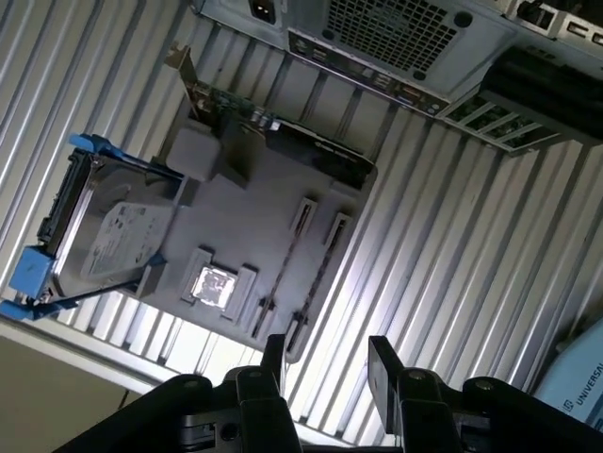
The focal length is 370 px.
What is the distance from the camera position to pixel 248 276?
36.3 centimetres

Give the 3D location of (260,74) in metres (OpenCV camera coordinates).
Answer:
(-0.042, -0.157, 0.373)

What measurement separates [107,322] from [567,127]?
42.8cm

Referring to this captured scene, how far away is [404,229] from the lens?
0.38 metres

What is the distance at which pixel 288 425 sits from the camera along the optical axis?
0.08 metres

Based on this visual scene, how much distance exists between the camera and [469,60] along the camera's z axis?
25.4 cm

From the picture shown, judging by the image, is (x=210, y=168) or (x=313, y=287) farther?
(x=313, y=287)

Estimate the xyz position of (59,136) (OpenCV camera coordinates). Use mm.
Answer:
(-246, -95, 374)

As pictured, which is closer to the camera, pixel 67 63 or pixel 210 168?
pixel 210 168

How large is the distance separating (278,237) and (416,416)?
0.29 meters

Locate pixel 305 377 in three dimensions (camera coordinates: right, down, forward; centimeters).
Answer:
(0.4, 15.1, 38.1)

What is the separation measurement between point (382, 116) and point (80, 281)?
0.992 ft

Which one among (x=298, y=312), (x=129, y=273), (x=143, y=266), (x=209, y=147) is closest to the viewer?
(x=209, y=147)

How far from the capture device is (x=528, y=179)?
37.6cm

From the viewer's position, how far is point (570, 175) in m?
0.38

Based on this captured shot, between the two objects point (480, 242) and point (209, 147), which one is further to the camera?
point (480, 242)

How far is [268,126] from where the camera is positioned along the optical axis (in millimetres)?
304

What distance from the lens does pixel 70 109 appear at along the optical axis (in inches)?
14.69

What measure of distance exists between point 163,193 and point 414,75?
0.23m

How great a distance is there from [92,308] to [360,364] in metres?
0.28

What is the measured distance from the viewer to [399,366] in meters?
0.13

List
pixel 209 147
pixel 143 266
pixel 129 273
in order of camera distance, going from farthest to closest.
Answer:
pixel 143 266 → pixel 129 273 → pixel 209 147

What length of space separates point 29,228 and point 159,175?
0.598 ft
